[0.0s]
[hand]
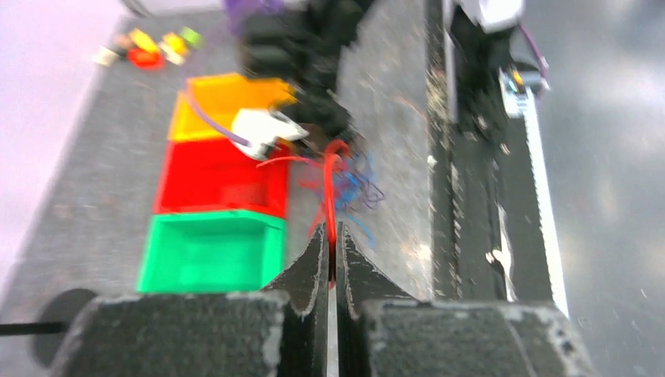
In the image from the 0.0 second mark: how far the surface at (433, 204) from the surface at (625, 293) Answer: The distance is about 25.2 centimetres.
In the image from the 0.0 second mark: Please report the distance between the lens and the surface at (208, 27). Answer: 75.1 centimetres, roughly.
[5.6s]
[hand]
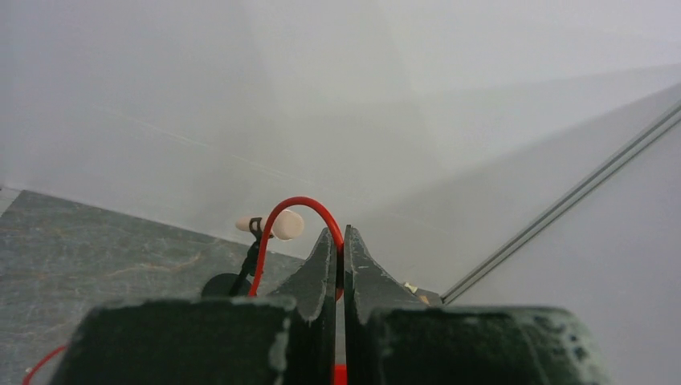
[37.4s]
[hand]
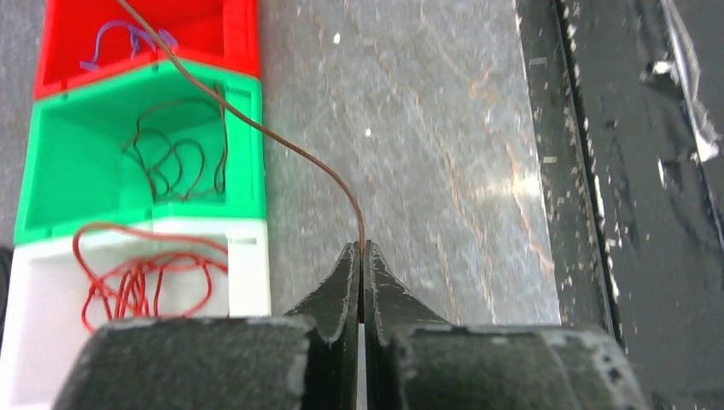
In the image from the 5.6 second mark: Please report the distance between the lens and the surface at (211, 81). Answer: I'd estimate 59.5 centimetres.
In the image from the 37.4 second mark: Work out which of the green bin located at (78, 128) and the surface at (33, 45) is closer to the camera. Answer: It looks like the green bin located at (78, 128) is nearer.
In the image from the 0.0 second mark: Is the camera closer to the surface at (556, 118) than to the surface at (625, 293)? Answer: No
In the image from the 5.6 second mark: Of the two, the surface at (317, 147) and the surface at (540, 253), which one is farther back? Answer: The surface at (540, 253), I'd say.
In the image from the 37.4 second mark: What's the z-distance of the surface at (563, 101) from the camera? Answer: It's 26.8 centimetres away.
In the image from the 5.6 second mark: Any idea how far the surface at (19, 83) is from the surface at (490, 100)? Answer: Estimated: 83.0 centimetres.
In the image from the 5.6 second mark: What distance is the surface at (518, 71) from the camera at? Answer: Somewhere near 66.8 centimetres.
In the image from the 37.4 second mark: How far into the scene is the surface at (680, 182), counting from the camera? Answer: Roughly 23.2 centimetres from the viewpoint.
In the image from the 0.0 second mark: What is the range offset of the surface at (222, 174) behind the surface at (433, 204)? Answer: That's about 8.0 centimetres.
